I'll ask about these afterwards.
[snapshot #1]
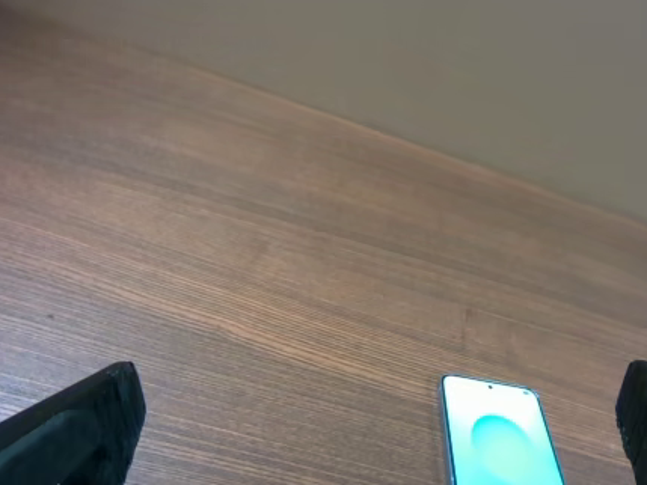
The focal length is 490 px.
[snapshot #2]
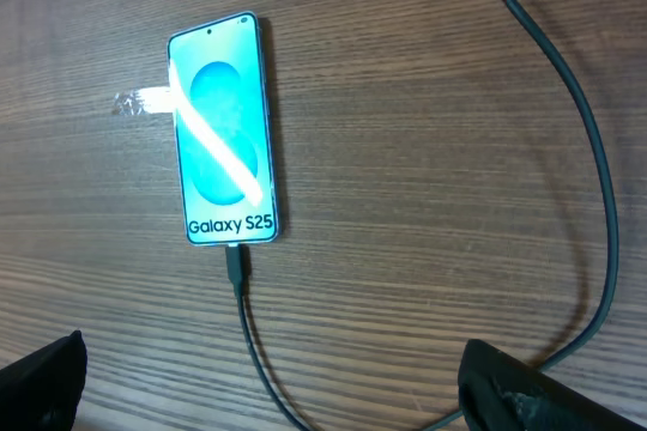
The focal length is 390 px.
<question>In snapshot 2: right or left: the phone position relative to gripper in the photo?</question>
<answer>Left</answer>
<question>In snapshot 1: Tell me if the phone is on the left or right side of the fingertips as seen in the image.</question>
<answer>Right</answer>
